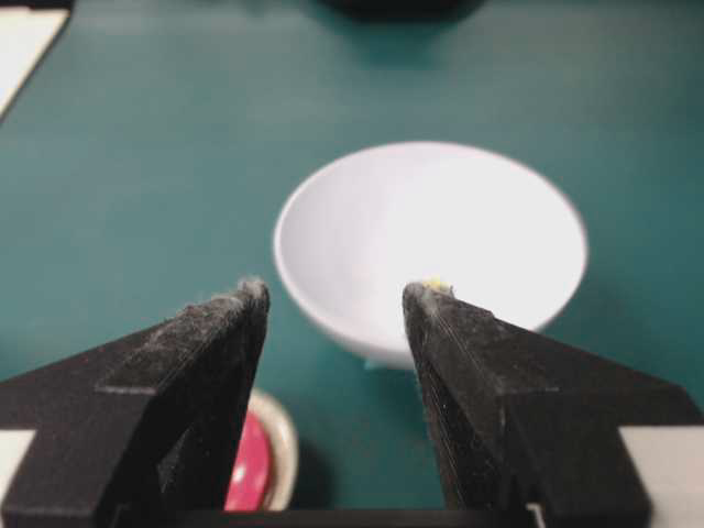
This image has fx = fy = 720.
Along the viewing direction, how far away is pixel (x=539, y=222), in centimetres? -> 38.7
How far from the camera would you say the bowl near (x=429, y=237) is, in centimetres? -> 43.1
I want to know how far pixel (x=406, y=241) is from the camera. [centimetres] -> 42.6
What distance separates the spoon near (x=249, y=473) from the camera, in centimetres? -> 31.1
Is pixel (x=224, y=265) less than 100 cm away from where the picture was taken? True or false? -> true
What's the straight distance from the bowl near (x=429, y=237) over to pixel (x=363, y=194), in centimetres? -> 4.8
